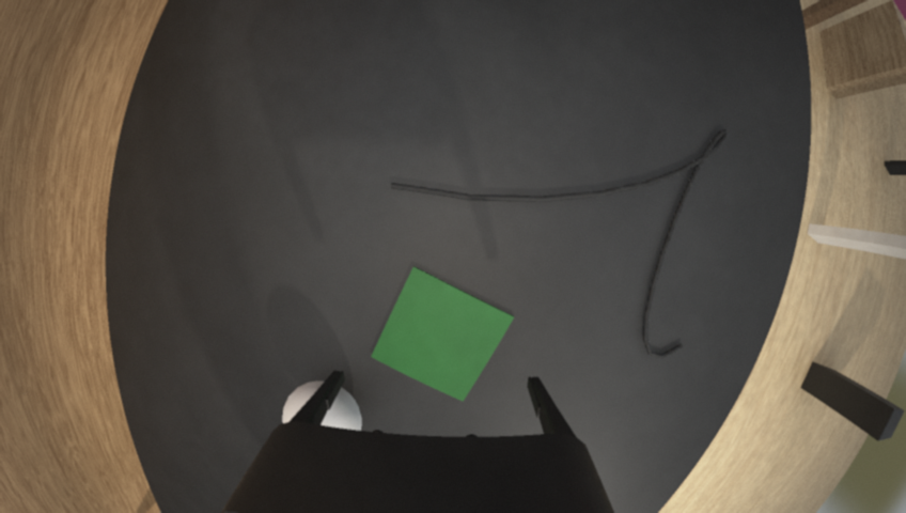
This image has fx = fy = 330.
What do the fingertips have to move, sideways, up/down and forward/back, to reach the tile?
0.1 centimetres right / 0.6 centimetres up / 4.5 centimetres forward
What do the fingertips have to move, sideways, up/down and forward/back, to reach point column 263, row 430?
16.6 centimetres left / 10.7 centimetres down / 4.6 centimetres forward
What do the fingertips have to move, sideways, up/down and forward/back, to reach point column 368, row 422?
5.7 centimetres left / 7.4 centimetres down / 4.3 centimetres forward
